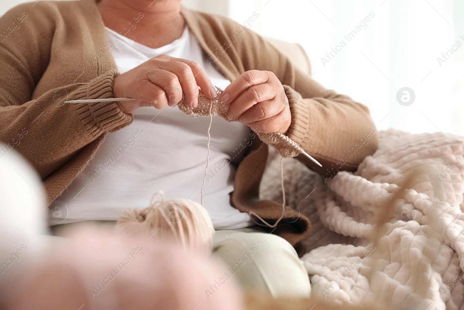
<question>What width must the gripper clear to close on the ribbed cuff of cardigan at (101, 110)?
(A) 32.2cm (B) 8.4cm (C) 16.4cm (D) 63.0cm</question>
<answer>B</answer>
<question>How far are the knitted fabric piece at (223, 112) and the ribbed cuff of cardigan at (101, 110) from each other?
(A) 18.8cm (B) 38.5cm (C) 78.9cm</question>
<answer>A</answer>
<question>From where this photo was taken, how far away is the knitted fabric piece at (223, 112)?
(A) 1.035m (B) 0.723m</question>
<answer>B</answer>
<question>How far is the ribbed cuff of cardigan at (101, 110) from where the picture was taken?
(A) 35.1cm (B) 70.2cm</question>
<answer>B</answer>
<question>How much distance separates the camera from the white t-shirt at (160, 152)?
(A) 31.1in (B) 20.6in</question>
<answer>A</answer>
